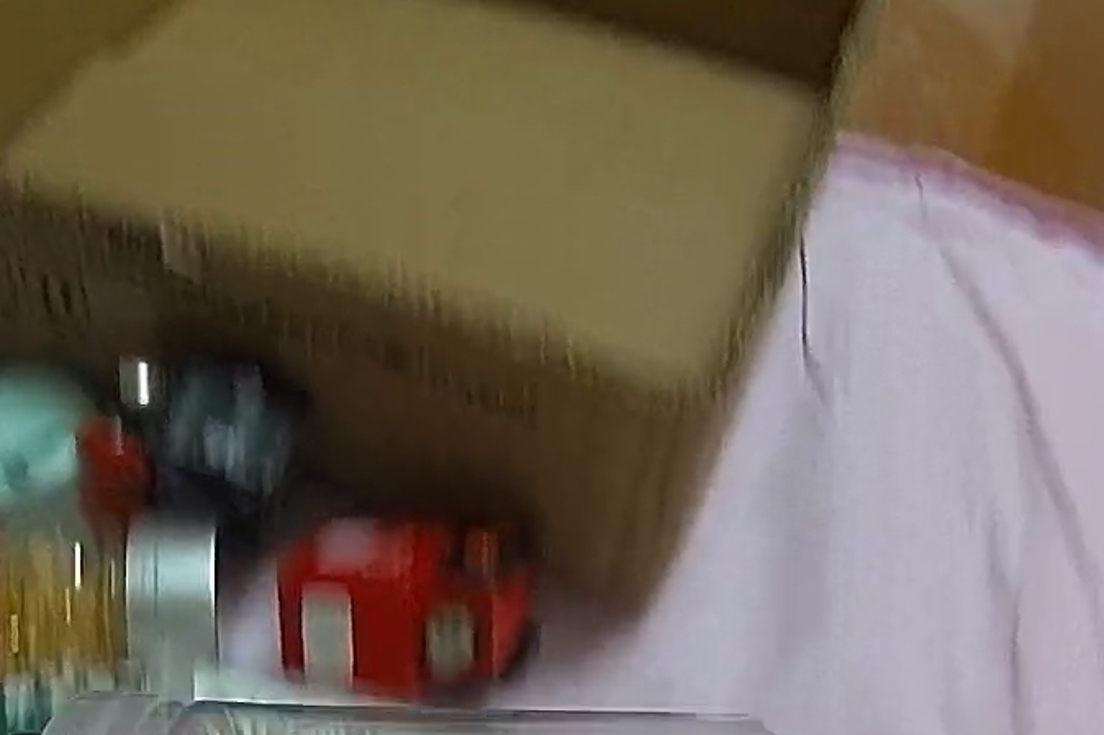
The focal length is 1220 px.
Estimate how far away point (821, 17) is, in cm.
40.4
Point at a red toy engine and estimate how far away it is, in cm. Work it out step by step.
Location: (382, 608)
Edge pixels: (279, 608), (531, 608)
Span in the image = 531 - 279 = 252 px
Actual span ~ 5.3 cm
Depth = focal length * actual span / span in the image = 1220 * 5.3 / 252 = 25.7 cm
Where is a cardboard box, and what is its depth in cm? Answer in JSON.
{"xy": [446, 126], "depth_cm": 39.5}
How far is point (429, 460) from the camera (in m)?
0.282
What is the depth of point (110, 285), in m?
0.284
